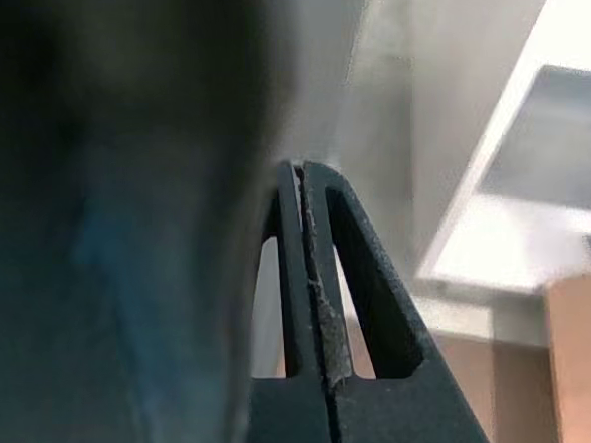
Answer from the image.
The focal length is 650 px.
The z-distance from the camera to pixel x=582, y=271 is 34.2 inches.
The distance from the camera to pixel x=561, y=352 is 31.1 inches.
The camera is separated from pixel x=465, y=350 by 35.4 inches.
